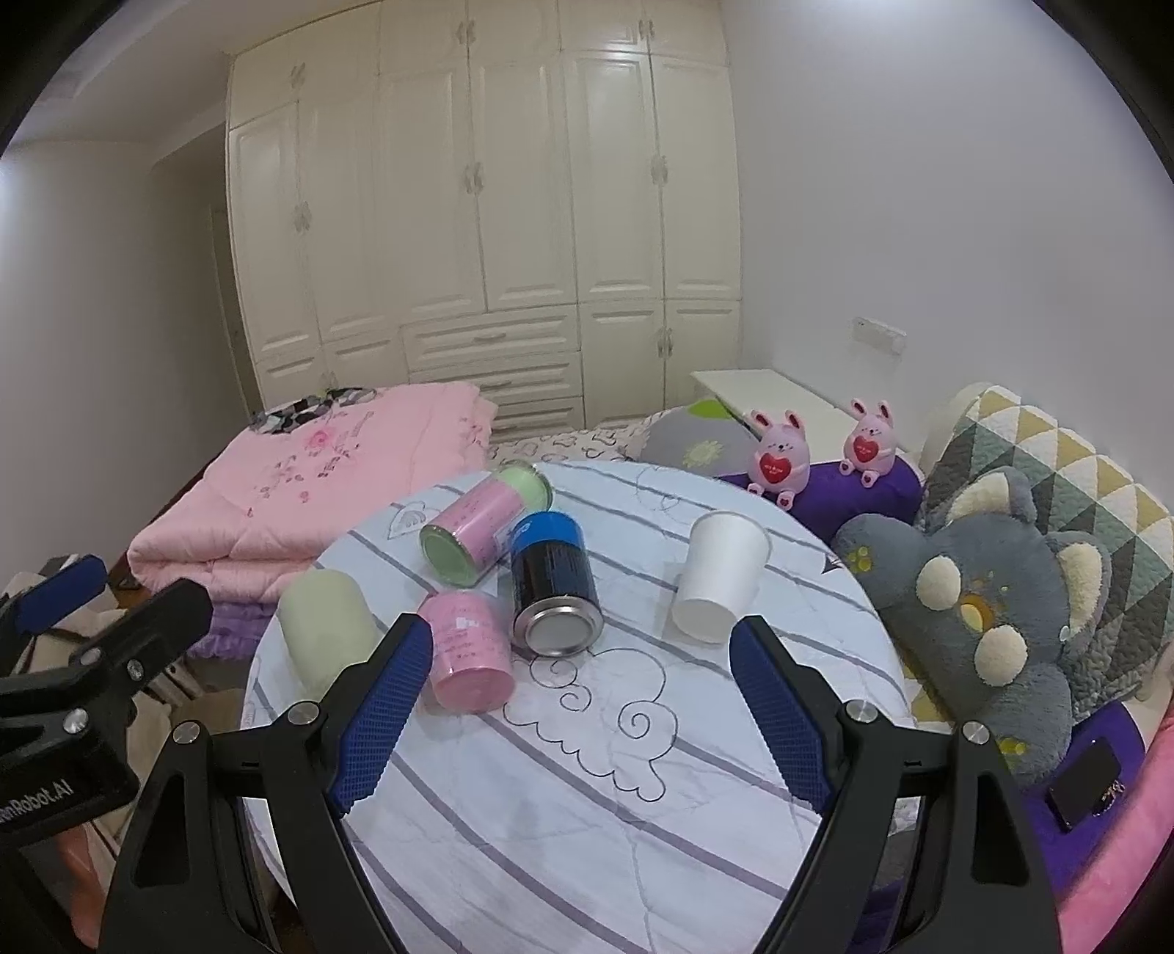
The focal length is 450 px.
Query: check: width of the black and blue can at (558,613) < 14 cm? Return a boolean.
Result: True
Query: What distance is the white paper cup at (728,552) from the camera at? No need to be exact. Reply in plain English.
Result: Close to 33 cm.
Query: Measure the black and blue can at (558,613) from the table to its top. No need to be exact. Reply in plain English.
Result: Its top is 6 cm up.
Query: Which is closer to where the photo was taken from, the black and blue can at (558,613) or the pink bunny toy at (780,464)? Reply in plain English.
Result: The black and blue can, I think.
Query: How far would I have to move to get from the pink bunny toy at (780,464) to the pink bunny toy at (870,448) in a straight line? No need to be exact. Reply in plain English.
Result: roughly 24 cm
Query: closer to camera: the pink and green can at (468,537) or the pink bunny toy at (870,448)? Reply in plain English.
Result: Going with the pink and green can.
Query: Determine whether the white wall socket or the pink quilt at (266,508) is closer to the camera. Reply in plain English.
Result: That's the pink quilt.
